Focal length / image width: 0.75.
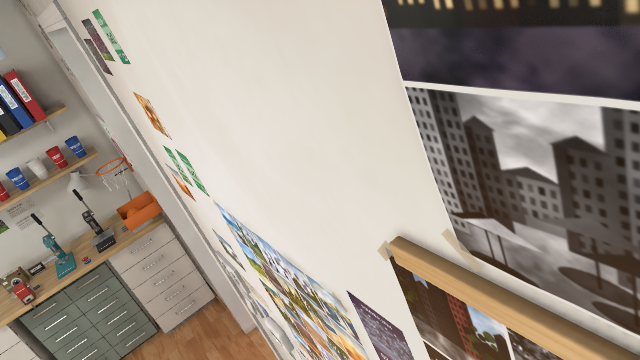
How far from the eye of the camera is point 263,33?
0.371m

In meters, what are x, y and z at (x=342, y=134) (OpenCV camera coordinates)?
(0.017, -0.034, 0.359)

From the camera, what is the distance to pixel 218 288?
293.3 centimetres

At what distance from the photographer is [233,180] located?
2.532ft

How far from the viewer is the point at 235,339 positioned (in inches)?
122.63

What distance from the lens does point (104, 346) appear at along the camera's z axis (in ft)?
10.776

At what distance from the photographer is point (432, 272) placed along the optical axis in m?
0.339

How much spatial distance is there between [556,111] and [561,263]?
0.288 ft

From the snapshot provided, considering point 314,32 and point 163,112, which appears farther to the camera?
point 163,112

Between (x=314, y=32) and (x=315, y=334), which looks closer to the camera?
(x=314, y=32)

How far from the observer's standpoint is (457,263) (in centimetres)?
32.9

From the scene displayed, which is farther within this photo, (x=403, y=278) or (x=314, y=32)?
(x=403, y=278)

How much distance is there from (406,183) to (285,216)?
0.330 m

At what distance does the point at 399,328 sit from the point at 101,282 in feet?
10.184

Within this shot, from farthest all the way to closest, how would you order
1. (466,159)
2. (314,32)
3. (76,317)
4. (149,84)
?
(76,317)
(149,84)
(314,32)
(466,159)

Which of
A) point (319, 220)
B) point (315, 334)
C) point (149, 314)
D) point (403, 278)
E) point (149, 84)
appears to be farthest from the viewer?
point (149, 314)

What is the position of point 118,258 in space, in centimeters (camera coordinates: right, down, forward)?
(-128.4, 50.0, 309.6)

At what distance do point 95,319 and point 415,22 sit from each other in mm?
3498

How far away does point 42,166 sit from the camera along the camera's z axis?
122.54 inches

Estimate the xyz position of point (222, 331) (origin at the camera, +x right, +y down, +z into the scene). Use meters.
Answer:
(-0.647, 1.006, 3.228)

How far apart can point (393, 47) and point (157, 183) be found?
2.515 meters

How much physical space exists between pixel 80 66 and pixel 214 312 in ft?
6.246

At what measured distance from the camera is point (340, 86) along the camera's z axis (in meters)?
0.321
